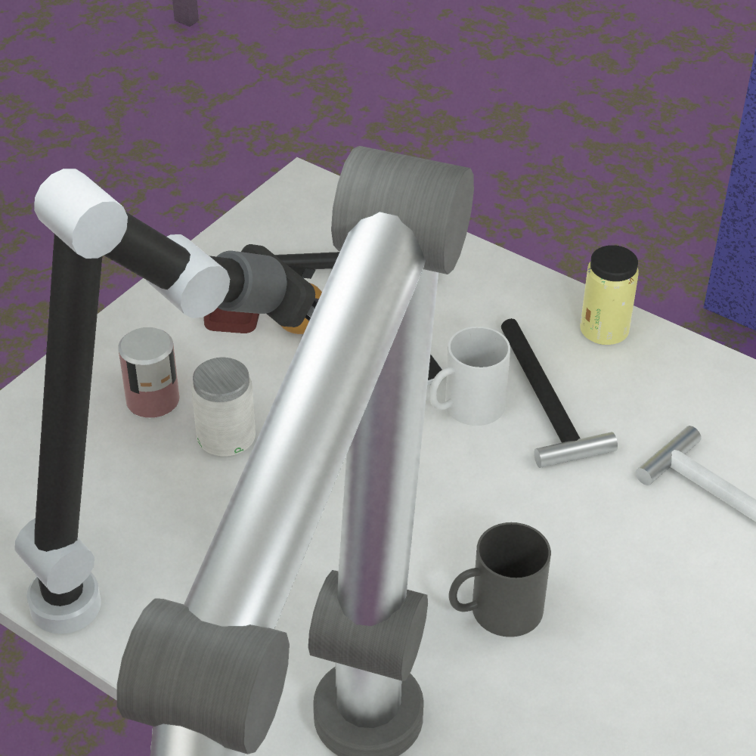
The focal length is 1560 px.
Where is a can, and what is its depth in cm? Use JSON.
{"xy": [149, 372], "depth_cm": 209.4}
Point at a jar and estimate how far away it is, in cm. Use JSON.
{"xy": [223, 407], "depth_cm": 203.7}
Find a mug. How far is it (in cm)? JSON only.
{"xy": [475, 385], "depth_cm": 210.0}
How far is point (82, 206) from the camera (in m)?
1.544
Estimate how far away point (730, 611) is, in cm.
192.8
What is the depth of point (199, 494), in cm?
206.0
